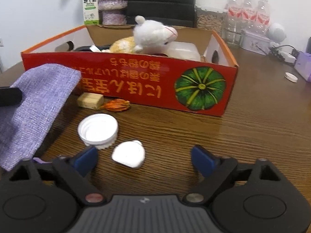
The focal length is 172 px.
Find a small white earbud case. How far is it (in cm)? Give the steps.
Position in the image: (129, 156)
Edge pixels: (115, 146), (145, 158)
Apparent size = √((145 - 115)² + (158 - 146)²) = 32 px
Actual size ≈ 3.0 cm
Distance = focal length × actual size / apparent size = 172 × 3.0 / 32 = 16.1 cm
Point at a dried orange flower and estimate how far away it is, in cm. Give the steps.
Position in the image: (117, 105)
Edge pixels: (102, 105), (130, 105)
Apparent size = 130 - 102 = 28 px
Actual size ≈ 3.6 cm
Distance = focal length × actual size / apparent size = 172 × 3.6 / 28 = 22.1 cm
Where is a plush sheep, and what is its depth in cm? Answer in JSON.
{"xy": [152, 37], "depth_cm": 23.0}
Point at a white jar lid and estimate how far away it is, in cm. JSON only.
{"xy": [98, 130], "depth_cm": 17.0}
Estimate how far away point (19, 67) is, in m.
0.381
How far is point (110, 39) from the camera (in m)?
0.415
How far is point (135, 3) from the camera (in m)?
0.568
